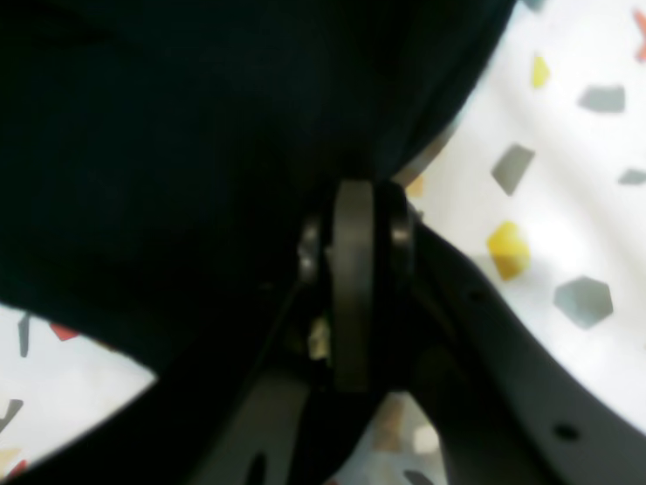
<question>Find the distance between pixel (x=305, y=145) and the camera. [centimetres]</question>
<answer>11.6</answer>
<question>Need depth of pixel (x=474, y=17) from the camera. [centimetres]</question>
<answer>10.7</answer>
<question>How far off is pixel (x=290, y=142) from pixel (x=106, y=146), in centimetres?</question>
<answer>4.9</answer>
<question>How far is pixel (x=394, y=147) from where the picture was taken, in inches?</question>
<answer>4.4</answer>
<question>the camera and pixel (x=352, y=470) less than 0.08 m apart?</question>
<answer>no</answer>
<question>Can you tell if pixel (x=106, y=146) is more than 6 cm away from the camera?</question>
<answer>yes</answer>
